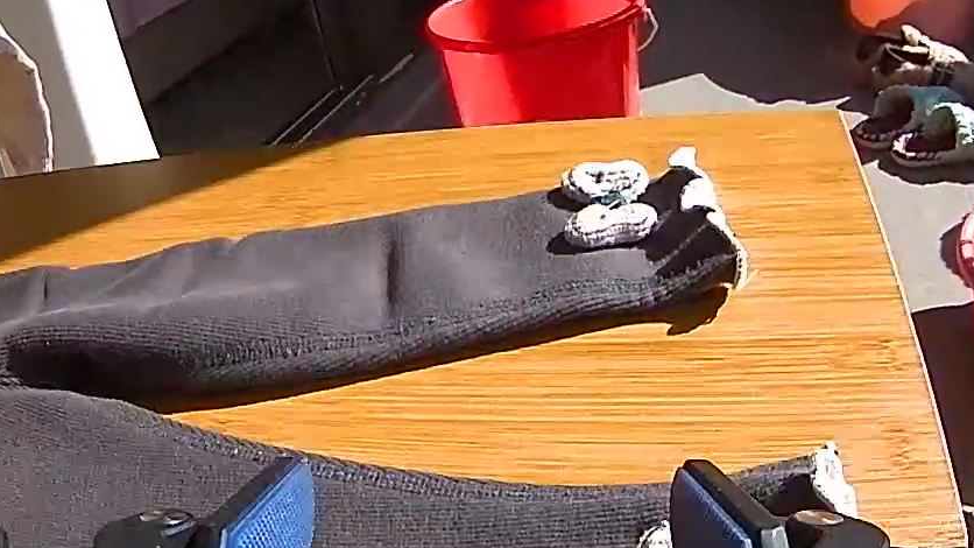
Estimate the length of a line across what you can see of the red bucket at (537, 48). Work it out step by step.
Actual span ~ 32.0 cm
Edges: (436, 55), (650, 39)
Span in the image = sqrt((650 - 436)**2 + (55 - 39)**2) = 215 px
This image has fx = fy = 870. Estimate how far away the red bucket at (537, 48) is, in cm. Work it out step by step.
Distance = focal length * actual span / span in the image = 870 * 32.0 / 215 = 129.5 cm
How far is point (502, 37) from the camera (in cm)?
142.9
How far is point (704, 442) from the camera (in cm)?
24.9
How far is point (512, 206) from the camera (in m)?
0.36
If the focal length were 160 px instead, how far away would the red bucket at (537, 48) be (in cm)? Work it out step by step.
Distance = focal length * actual span / span in the image = 160 * 32.0 / 215 = 23.8 cm
